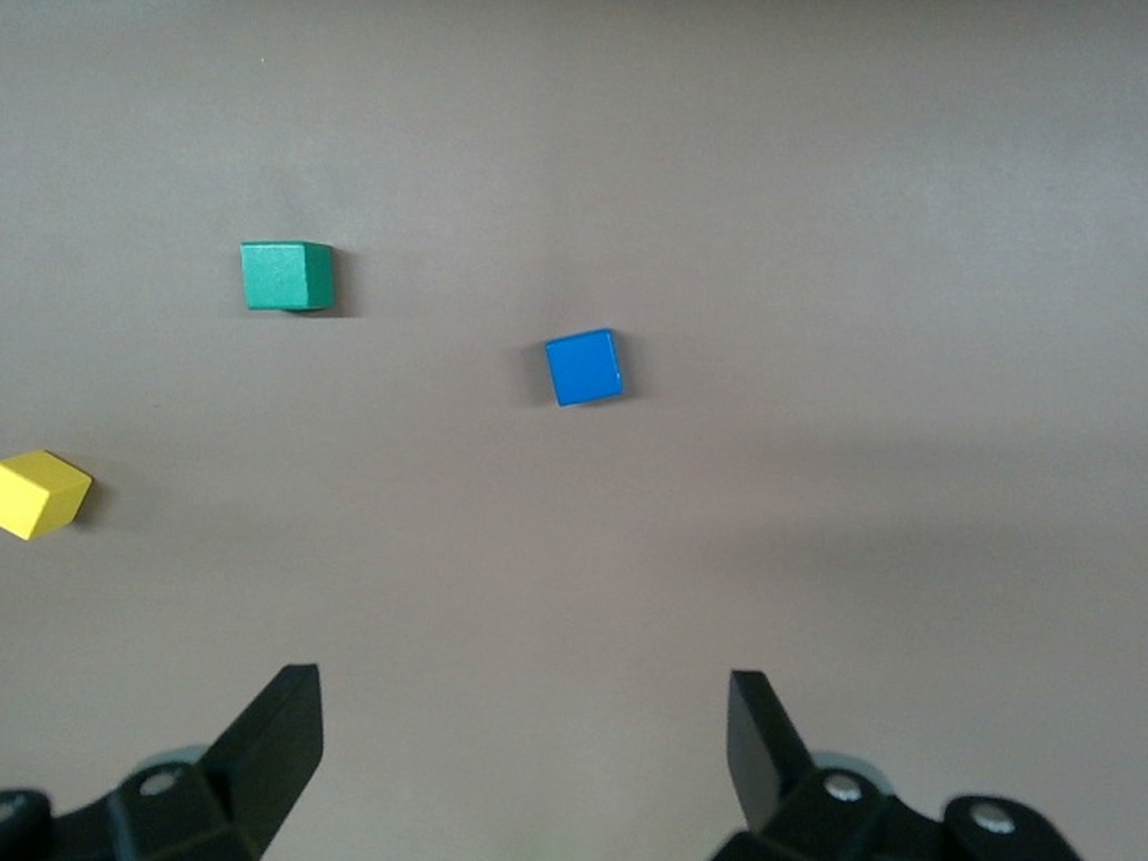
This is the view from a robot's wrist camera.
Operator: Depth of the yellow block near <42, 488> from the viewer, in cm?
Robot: approximately 55.5 cm
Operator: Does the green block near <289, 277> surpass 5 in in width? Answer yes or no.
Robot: no
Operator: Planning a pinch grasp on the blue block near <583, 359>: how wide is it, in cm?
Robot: approximately 5.1 cm
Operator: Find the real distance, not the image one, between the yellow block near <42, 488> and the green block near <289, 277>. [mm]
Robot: approximately 277 mm
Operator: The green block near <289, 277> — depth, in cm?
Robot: approximately 50.7 cm
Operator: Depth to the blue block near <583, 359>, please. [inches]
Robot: approximately 20.3 in
